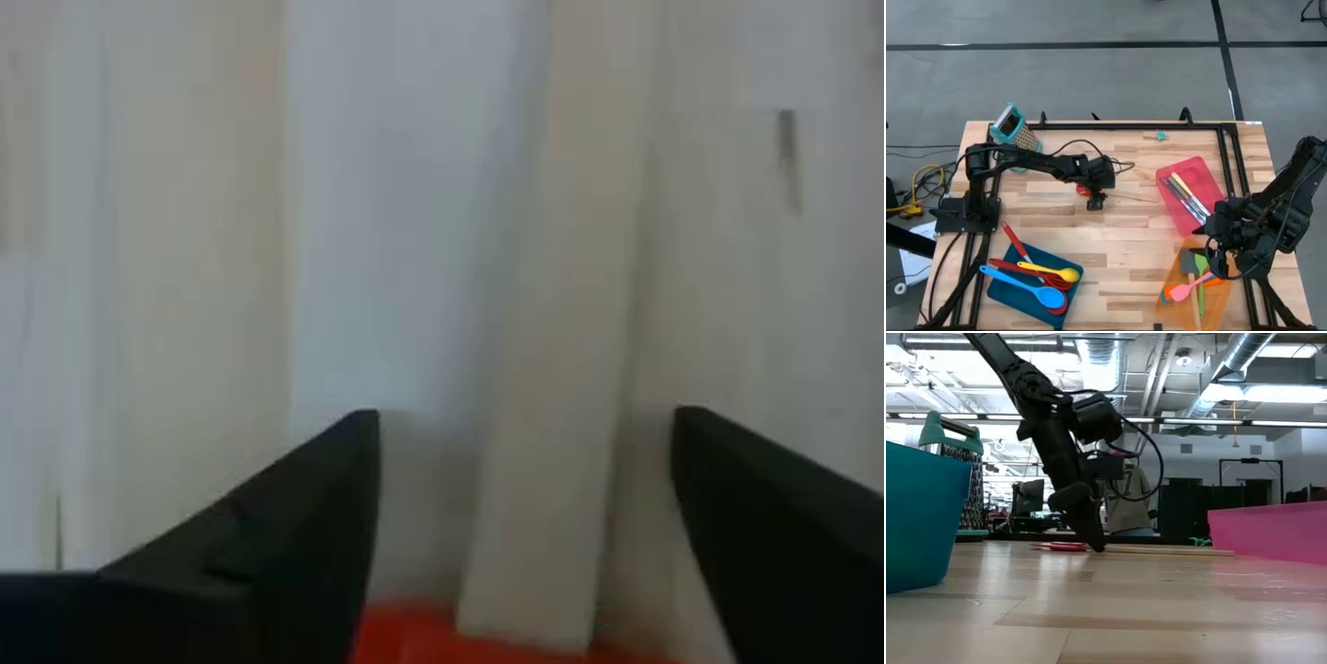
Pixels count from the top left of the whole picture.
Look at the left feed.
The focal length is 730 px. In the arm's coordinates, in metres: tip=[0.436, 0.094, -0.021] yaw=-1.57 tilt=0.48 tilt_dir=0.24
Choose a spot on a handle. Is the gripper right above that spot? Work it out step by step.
Handle: at (549, 465)
Where the gripper would land: (539, 443)
Error right in the image ≈ 0.002 m
Error up in the image ≈ -0.003 m
Image right, in the arm's axes = (cos(yaw), sin(yaw)) = (cos(-1.57), sin(-1.57)) = (0.001, -1.000)
Image up, in the arm's axes = (-sin(yaw), cos(yaw)) = (1.000, 0.001)
Move = error right × image right + error up × image up = 0.002 × (0.001, -1.000) + (-0.003) × (1.000, 0.001) = (-0.003, -0.002) m
Target = tip + move = (0.436, 0.094) + (-0.003, -0.002) = (0.433, 0.092) m
Length of the move = √((-0.003)² + (-0.002)²) = 0.004 m
Lined up (within 0.02 m)? 0.004 < 0.02, so yes
